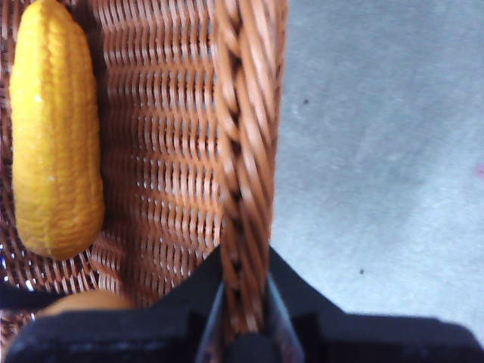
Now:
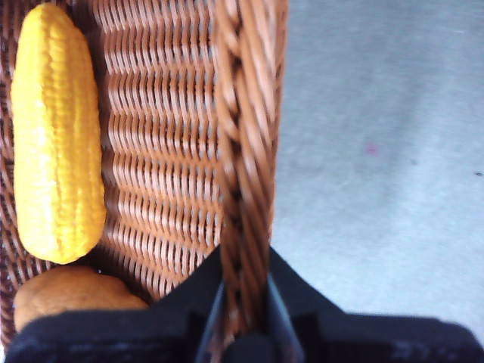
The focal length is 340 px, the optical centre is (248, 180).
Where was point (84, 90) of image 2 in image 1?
moved
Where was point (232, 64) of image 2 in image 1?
moved
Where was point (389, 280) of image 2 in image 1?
[469, 308]
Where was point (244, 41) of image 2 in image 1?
moved
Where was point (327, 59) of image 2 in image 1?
[454, 69]
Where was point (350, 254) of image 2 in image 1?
[435, 275]
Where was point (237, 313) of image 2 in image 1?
moved
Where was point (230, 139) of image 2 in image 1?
moved
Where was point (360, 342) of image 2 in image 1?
on the gripper
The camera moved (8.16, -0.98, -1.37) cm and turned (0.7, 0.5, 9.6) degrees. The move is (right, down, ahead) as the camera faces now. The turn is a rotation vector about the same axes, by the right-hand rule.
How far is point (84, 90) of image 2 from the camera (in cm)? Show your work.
In image 1: it moved, so can't triangulate
Depth ≈ 19.1 cm
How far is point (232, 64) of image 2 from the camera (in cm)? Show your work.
In image 1: it moved, so can't triangulate
Depth ≈ 8.8 cm
